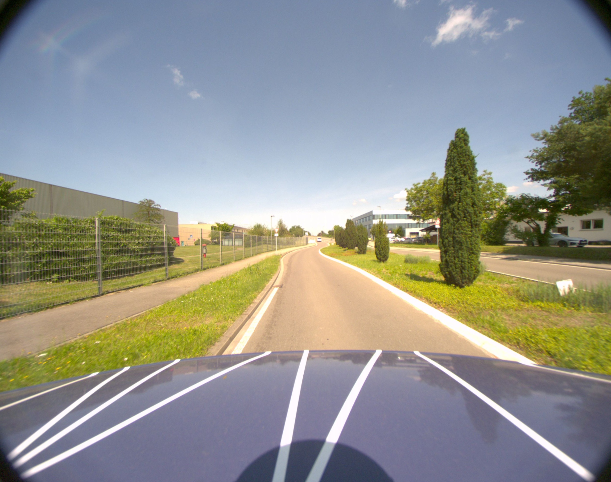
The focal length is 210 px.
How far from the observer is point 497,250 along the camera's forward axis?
17388 millimetres

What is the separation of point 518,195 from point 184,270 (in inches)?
1182

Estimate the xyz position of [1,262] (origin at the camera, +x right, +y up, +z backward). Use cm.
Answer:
(-779, -49, -548)

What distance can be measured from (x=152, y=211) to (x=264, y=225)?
40.3 meters

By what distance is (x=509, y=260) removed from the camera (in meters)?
13.0

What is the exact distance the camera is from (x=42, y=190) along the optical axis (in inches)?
1449

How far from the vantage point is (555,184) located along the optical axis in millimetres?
16389

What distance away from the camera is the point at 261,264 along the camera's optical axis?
1361cm

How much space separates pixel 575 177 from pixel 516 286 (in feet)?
46.6

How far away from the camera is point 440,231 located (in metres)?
5.91

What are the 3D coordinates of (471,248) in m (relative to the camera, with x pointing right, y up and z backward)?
(4.10, -0.13, -5.35)

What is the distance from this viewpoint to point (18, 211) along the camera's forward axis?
43.5 ft

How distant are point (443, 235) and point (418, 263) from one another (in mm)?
6875

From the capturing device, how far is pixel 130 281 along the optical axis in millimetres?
7922

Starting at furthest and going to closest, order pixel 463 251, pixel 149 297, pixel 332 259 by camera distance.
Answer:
pixel 332 259
pixel 149 297
pixel 463 251

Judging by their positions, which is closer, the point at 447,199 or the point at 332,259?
the point at 447,199

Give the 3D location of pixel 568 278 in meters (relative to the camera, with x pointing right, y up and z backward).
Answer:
(9.71, -1.31, -7.94)

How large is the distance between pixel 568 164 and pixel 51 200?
65.0 metres

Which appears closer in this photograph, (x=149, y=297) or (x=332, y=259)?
(x=149, y=297)

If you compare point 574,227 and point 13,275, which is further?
point 574,227

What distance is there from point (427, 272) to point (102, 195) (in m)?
64.9

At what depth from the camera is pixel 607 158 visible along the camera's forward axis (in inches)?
369

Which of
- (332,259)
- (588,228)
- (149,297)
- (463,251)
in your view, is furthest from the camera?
(588,228)
